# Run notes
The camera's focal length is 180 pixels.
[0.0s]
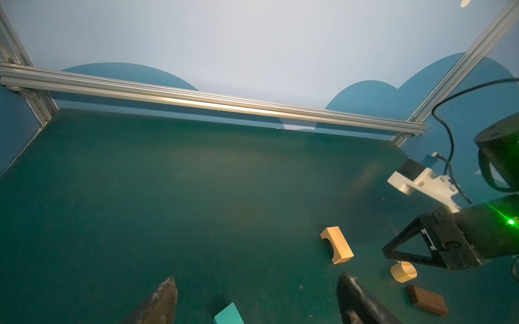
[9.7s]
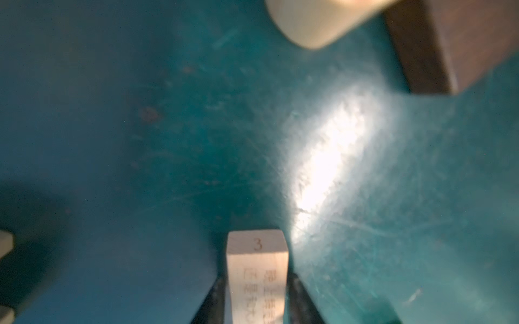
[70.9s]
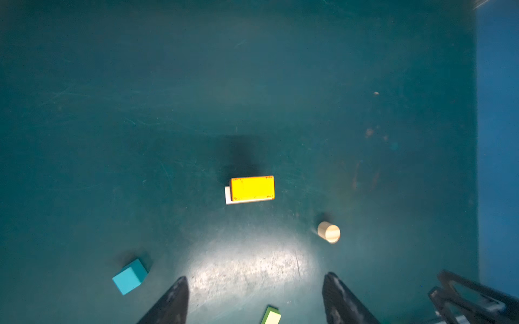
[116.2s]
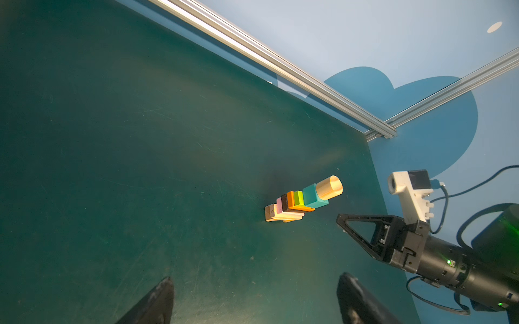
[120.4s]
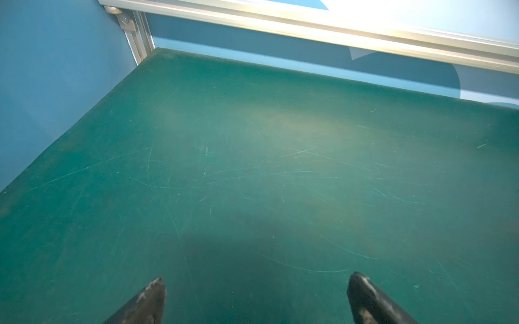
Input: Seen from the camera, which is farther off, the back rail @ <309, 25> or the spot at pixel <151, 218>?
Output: the back rail @ <309, 25>
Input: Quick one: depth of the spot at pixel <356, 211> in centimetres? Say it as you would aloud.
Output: nineteen centimetres
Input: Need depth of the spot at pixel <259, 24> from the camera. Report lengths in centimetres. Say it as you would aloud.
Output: twenty-seven centimetres
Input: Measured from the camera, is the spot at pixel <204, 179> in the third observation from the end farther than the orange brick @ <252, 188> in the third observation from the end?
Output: yes
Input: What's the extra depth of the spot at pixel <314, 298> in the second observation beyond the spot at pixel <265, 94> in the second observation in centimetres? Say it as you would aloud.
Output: four centimetres
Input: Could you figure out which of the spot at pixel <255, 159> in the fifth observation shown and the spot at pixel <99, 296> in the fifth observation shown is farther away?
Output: the spot at pixel <255, 159> in the fifth observation shown
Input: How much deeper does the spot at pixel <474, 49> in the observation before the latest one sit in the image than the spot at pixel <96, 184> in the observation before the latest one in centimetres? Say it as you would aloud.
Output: twenty-seven centimetres
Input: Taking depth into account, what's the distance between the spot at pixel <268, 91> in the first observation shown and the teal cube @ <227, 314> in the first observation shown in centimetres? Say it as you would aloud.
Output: fifty-one centimetres
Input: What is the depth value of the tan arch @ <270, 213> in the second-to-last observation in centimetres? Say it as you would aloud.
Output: thirty-seven centimetres
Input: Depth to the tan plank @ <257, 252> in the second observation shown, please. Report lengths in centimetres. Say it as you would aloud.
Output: seven centimetres
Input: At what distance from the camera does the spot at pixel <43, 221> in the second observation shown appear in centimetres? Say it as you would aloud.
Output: eight centimetres
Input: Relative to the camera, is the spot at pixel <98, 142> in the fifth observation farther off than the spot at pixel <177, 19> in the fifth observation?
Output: no
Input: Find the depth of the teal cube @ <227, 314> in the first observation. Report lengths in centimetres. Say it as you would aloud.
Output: twenty-three centimetres
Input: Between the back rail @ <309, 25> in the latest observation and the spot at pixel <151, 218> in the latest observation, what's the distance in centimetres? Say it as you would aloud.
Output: thirty-two centimetres
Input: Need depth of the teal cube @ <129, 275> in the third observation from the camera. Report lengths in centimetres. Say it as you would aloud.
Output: twenty-seven centimetres
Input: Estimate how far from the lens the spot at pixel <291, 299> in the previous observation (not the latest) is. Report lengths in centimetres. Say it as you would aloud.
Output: thirty-seven centimetres
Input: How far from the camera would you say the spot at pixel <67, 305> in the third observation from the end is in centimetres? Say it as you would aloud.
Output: twenty-eight centimetres
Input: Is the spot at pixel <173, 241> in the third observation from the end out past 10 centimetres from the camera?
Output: yes
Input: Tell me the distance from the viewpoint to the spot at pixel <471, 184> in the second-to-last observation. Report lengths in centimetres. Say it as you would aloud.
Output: fifty-seven centimetres
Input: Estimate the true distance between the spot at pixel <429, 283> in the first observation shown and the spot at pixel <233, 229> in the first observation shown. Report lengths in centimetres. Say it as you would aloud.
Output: forty-two centimetres
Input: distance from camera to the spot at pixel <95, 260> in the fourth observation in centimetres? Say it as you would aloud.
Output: twenty-three centimetres
